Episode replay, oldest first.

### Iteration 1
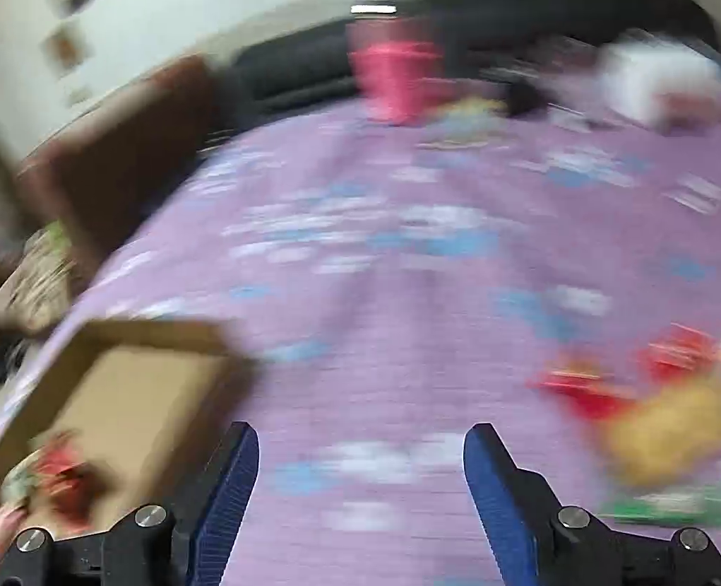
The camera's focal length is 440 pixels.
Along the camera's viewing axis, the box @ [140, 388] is 31.4 cm out.

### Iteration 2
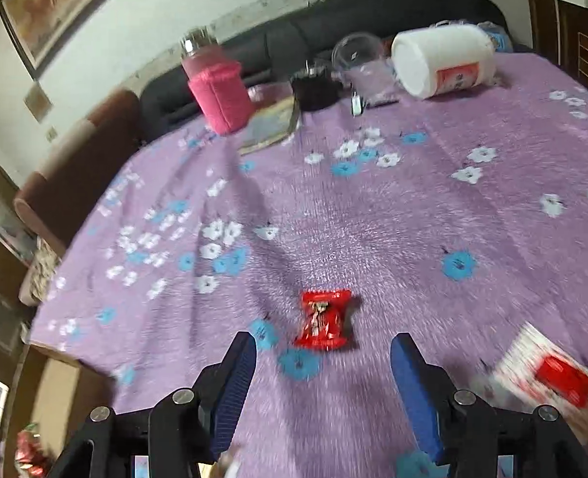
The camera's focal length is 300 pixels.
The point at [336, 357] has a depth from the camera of 16.5 cm.
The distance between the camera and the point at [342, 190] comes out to 25.8 cm.

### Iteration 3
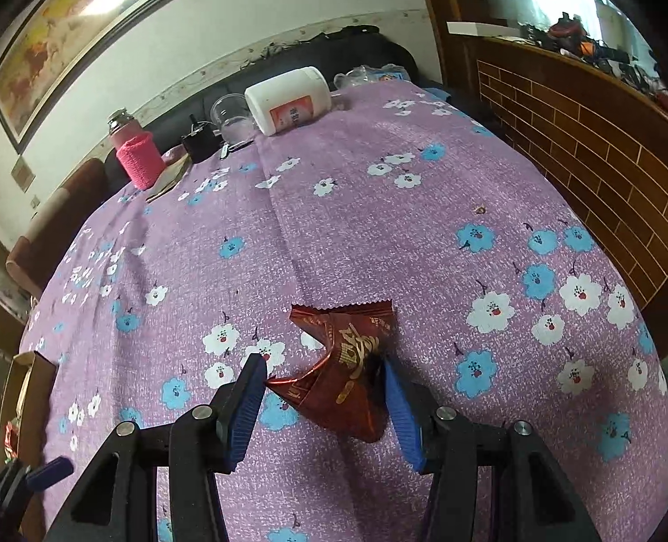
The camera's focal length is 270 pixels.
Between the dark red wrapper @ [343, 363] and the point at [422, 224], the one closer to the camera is the dark red wrapper @ [343, 363].
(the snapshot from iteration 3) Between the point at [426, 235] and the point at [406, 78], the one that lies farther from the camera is the point at [406, 78].
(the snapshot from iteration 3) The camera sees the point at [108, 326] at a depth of 20.3 cm.

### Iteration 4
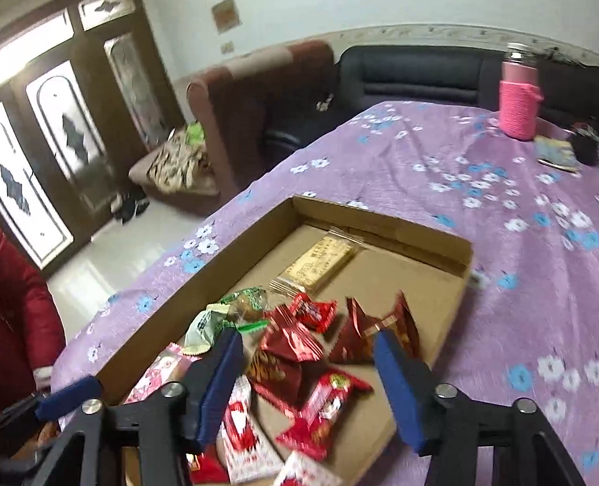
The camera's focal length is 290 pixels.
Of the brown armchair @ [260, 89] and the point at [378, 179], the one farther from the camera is the brown armchair @ [260, 89].
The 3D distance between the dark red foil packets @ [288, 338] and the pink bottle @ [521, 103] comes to 53.8 cm.
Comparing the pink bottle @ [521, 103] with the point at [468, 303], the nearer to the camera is the point at [468, 303].
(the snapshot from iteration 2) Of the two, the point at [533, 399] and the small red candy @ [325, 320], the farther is the small red candy @ [325, 320].

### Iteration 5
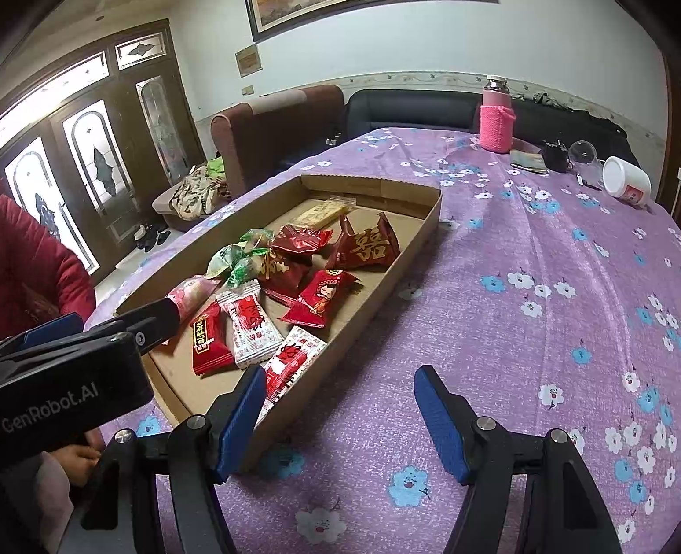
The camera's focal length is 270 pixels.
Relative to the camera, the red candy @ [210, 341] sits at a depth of 17.5 cm.
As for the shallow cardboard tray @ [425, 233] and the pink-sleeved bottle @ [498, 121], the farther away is the pink-sleeved bottle.
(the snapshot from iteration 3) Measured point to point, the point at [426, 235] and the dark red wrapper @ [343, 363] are 10.0 cm apart.
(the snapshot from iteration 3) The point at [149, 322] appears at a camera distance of 18.9 cm.
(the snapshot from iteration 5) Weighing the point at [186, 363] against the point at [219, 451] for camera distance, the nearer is the point at [219, 451].
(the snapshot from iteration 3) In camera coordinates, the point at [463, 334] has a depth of 12.2 cm.
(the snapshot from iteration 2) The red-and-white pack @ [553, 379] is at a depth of 9.4 cm.
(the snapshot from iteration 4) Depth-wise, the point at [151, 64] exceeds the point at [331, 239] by 216.7 cm.
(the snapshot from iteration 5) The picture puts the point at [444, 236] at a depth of 26.7 cm.
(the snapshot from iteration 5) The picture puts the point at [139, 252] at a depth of 229.5 cm.
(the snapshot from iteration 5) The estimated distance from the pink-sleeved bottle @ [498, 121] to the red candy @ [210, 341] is 64.5 cm.
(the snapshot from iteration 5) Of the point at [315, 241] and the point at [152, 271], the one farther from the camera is the point at [152, 271].
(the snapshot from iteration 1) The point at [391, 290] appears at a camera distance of 30.4 cm.
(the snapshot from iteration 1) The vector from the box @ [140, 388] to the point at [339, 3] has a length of 166.7 cm.
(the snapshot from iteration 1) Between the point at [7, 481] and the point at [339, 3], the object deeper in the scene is the point at [339, 3].
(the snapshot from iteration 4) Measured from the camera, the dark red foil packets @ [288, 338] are 18.6 cm away.
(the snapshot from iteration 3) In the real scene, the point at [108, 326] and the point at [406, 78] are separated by 114.7 cm, point to point.
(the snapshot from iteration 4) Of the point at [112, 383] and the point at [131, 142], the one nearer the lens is the point at [112, 383].
